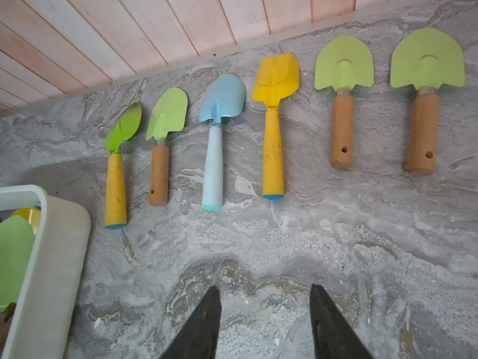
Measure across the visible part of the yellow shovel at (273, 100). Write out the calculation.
Physical size ≈ 17.6 cm
Edge pixels: (262, 181), (280, 54)
Apparent size = sqrt((280 - 262)^2 + (181 - 54)^2) = 128 px
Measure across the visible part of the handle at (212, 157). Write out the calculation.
Physical size ≈ 10.5 cm
Edge pixels: (212, 126), (212, 210)
Apparent size = 210 - 126 = 84 px
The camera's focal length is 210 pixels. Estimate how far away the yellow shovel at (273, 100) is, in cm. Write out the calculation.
Distance from the camera = focal length * physical size / apparent size = 210 * 17.6 / 128 = 28.9 cm
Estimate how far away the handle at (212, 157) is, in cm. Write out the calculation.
Distance from the camera = focal length * physical size / apparent size = 210 * 10.5 / 84 = 26.2 cm
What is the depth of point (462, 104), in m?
0.228
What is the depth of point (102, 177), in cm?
33.9
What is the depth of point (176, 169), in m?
0.304
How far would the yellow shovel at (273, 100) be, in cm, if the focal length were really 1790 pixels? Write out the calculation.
Distance from the camera = focal length * physical size / apparent size = 1790 * 17.6 / 128 = 246.1 cm
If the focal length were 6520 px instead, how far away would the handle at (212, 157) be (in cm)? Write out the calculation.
Distance from the camera = focal length * physical size / apparent size = 6520 * 10.5 / 84 = 815.0 cm
